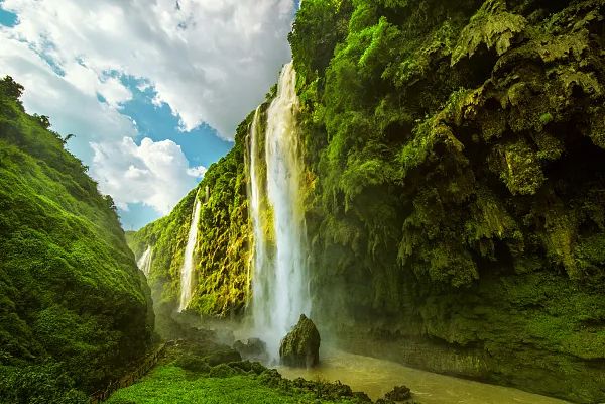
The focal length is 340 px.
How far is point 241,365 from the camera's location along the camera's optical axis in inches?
581

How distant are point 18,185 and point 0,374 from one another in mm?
8857

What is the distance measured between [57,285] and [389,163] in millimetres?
13505

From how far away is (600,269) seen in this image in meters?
10.7

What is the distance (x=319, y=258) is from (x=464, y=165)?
38.9 feet

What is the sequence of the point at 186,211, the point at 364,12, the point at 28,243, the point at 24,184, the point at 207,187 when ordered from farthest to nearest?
the point at 186,211, the point at 207,187, the point at 364,12, the point at 24,184, the point at 28,243

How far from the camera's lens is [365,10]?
18609mm

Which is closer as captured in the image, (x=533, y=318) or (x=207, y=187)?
(x=533, y=318)

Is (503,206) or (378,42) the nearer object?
(503,206)

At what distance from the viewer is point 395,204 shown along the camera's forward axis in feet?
51.4

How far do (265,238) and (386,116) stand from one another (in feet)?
59.0

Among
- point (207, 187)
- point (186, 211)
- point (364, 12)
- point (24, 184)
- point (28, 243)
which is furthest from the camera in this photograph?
point (186, 211)

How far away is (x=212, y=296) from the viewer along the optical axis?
3644cm

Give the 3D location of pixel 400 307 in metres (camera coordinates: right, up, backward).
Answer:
(4.83, -5.18, -16.94)

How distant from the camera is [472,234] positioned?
13109 millimetres

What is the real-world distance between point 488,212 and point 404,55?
8504 mm

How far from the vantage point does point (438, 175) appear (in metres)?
13.9

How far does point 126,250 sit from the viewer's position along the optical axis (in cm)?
2208

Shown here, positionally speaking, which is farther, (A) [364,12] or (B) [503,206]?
(A) [364,12]

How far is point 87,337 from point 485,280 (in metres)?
14.1

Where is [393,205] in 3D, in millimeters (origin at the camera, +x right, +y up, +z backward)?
(4165, -161, -15734)

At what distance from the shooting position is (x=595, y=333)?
34.2 feet

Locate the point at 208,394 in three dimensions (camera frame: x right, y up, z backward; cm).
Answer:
(-292, -595, -1067)
